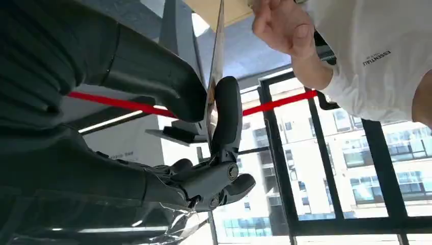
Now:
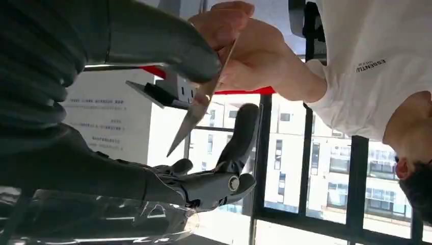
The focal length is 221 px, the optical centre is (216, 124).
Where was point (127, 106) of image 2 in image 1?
[135, 156]
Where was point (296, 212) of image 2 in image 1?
[331, 217]
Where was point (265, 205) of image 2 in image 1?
[299, 219]
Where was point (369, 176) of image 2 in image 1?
[392, 161]
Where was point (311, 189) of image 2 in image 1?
[336, 190]
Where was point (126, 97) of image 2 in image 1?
[131, 147]
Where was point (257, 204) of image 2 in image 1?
[287, 221]
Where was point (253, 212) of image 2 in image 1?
[290, 229]
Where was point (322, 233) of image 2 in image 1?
[362, 233]
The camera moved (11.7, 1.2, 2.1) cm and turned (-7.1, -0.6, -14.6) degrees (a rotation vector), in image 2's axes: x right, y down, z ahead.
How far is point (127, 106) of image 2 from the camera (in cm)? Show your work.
In image 1: (135, 156)
Lens distortion: small
Corrected for the turn = (135, 156) rotated by (7.1, 0.6, 14.6) degrees = (136, 108)
Shift in x = 136 − 127 = 9 px, too small to triangulate
Estimated depth ≈ 325.9 cm
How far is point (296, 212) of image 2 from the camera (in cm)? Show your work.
In image 1: (331, 217)
Lens distortion: small
Corrected for the turn = (331, 217) rotated by (7.1, 0.6, 14.6) degrees = (305, 211)
Shift in x = 305 − 296 = 9 px, too small to triangulate
Estimated depth ≈ 316.2 cm
